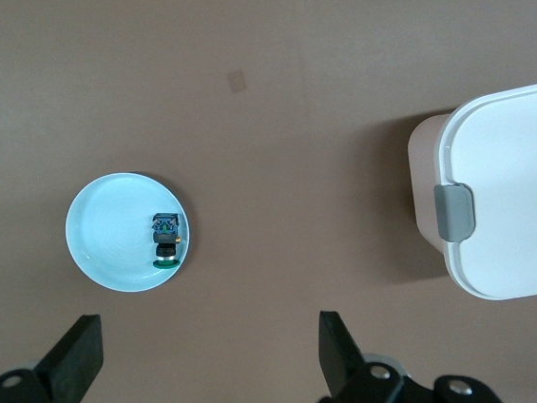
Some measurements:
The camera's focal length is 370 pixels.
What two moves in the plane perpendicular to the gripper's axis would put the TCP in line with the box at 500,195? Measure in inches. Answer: Move 11.7 in right and 1.0 in up.
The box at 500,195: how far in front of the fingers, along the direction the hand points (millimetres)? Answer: 238 mm forward.
